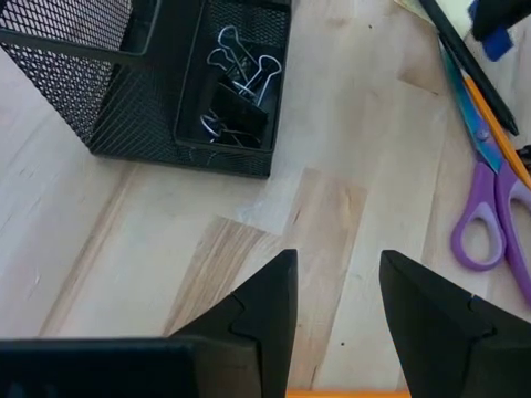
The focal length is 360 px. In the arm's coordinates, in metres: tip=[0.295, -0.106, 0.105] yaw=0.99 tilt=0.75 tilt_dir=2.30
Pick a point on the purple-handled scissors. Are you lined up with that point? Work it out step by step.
Purple-handled scissors: pixel (505, 222)
Spot straight below the gripper: (284, 300)
Gap right in the image: about 0.146 m
Gap up in the image: about 0.051 m
Image right, in the arm's axes = (cos(yaw), sin(yaw)) = (cos(0.99), sin(0.99)) = (0.549, 0.836)
Image up, in the arm's axes = (-sin(yaw), cos(yaw)) = (-0.836, 0.549)
Move = gap right * image right + gap up * image up = 0.146 * (0.549, 0.836) + 0.051 * (-0.836, 0.549) = (0.038, 0.150) m
Target = tip + move = (0.295, -0.106) + (0.038, 0.150) = (0.333, 0.044) m
Distance to move = sqrt(0.038^2 + 0.150^2) = 0.155 m
Lined up (within 0.02 m)? 0.155 >= 0.02, so no
